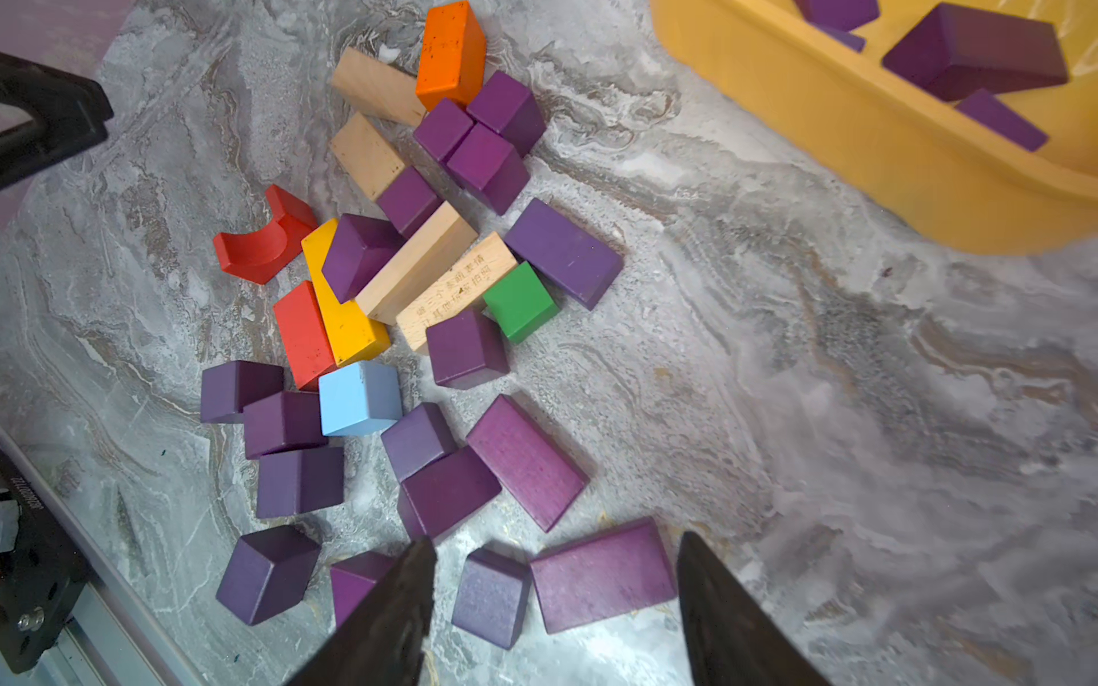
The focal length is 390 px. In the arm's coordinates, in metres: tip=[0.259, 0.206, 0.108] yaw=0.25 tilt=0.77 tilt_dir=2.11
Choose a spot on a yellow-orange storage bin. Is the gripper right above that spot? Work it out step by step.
Yellow-orange storage bin: pixel (993, 198)
Where the gripper would land: (604, 504)
Offset right in the image ≈ 0.138 m
Offset up in the image ≈ 0.099 m
Image right, in the arm's axes = (cos(yaw), sin(yaw)) = (cos(0.25), sin(0.25)) = (0.969, 0.247)
Image up, in the arm's axes = (-sin(yaw), cos(yaw)) = (-0.247, 0.969)
Move = offset right · image right + offset up · image up = 0.138 · (0.969, 0.247) + 0.099 · (-0.247, 0.969) = (0.109, 0.130) m
New position = tip + move = (0.259, 0.206) + (0.109, 0.130) = (0.368, 0.336) m
Length of the move = √(0.109² + 0.130²) = 0.170 m
Lined up (within 0.02 m)? 0.170 ≥ 0.02, so no
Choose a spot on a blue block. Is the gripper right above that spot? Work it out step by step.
Blue block: pixel (360, 389)
Where the gripper would land: (604, 504)
Offset right in the image ≈ -0.122 m
Offset up in the image ≈ 0.051 m
Image right, in the arm's axes = (cos(yaw), sin(yaw)) = (cos(0.25), sin(0.25)) = (0.969, 0.247)
Image up, in the arm's axes = (-sin(yaw), cos(yaw)) = (-0.247, 0.969)
Move = offset right · image right + offset up · image up = -0.122 · (0.969, 0.247) + 0.051 · (-0.247, 0.969) = (-0.131, 0.019) m
New position = tip + move = (0.259, 0.206) + (-0.131, 0.019) = (0.128, 0.225) m
Length of the move = √((-0.131)² + 0.019²) = 0.132 m
Lined up (within 0.02 m)? 0.132 ≥ 0.02, so no
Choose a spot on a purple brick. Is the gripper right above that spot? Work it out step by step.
Purple brick: pixel (265, 582)
Where the gripper would land: (604, 504)
Offset right in the image ≈ -0.169 m
Offset up in the image ≈ -0.038 m
Image right, in the arm's axes = (cos(yaw), sin(yaw)) = (cos(0.25), sin(0.25)) = (0.969, 0.247)
Image up, in the arm's axes = (-sin(yaw), cos(yaw)) = (-0.247, 0.969)
Move = offset right · image right + offset up · image up = -0.169 · (0.969, 0.247) + (-0.038) · (-0.247, 0.969) = (-0.154, -0.079) m
New position = tip + move = (0.259, 0.206) + (-0.154, -0.079) = (0.105, 0.127) m
Length of the move = √((-0.154)² + (-0.079)²) = 0.173 m
Lined up (within 0.02 m)? 0.173 ≥ 0.02, so no
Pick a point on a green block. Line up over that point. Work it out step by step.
Green block: pixel (520, 301)
Where the gripper would land: (604, 504)
Offset right in the image ≈ -0.039 m
Offset up in the image ≈ 0.094 m
Image right, in the arm's axes = (cos(yaw), sin(yaw)) = (cos(0.25), sin(0.25)) = (0.969, 0.247)
Image up, in the arm's axes = (-sin(yaw), cos(yaw)) = (-0.247, 0.969)
Move = offset right · image right + offset up · image up = -0.039 · (0.969, 0.247) + 0.094 · (-0.247, 0.969) = (-0.061, 0.081) m
New position = tip + move = (0.259, 0.206) + (-0.061, 0.081) = (0.198, 0.287) m
Length of the move = √((-0.061)² + 0.081²) = 0.101 m
Already lined up (within 0.02 m)? 0.101 ≥ 0.02, so no
